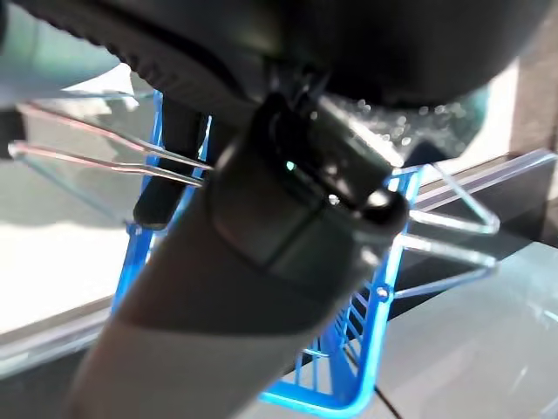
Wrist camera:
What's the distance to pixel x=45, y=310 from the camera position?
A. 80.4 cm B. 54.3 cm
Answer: B
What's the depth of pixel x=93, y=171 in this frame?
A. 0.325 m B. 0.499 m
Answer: B
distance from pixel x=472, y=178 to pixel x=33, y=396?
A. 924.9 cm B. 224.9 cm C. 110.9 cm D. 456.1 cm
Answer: C
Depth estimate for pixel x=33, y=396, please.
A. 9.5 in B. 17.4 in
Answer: B
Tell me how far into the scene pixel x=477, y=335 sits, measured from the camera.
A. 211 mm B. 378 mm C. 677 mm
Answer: C
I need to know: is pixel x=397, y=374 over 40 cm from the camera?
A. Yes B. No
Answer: A
